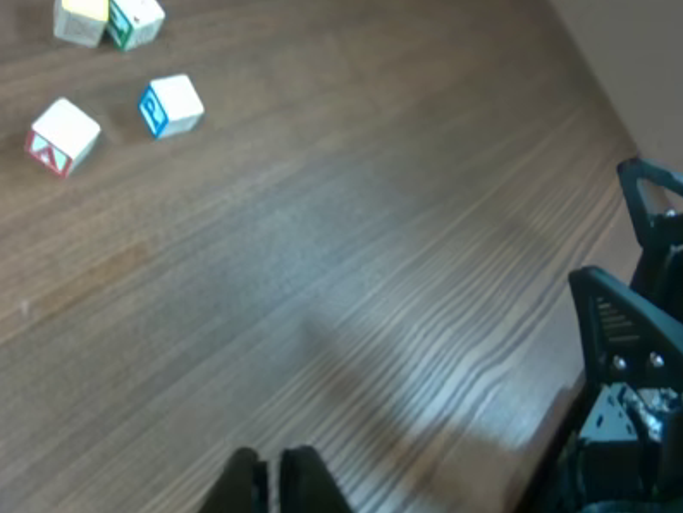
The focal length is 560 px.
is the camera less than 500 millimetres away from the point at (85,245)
yes
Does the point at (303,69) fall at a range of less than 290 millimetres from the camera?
no
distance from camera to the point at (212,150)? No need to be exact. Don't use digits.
four hundred fourteen millimetres
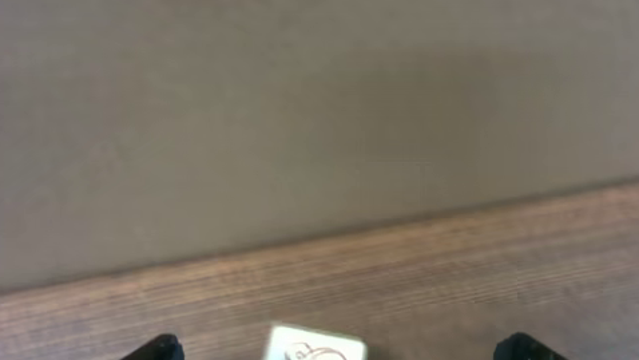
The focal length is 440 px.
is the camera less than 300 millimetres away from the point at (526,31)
yes
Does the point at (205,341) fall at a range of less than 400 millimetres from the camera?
yes
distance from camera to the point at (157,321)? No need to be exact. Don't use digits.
one hundred seventy-six millimetres
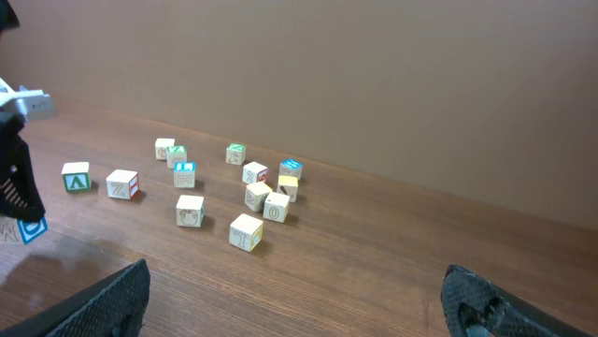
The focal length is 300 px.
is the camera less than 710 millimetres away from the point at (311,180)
yes
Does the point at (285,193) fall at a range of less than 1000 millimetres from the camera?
yes
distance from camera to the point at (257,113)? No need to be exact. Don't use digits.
six hundred forty-five millimetres
